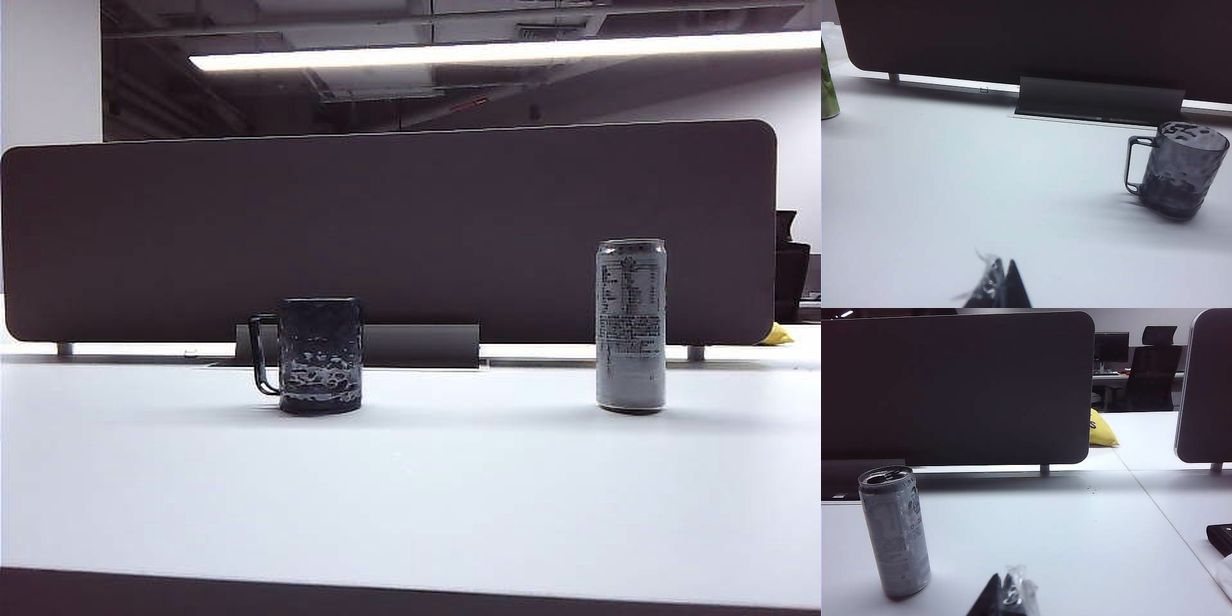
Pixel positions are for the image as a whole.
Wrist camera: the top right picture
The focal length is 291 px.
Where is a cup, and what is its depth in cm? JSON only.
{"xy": [1178, 169], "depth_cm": 32.8}
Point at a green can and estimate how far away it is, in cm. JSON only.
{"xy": [826, 83], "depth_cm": 49.5}
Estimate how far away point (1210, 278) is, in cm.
28.6
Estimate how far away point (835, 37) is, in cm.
76.8
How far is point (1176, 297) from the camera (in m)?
0.266
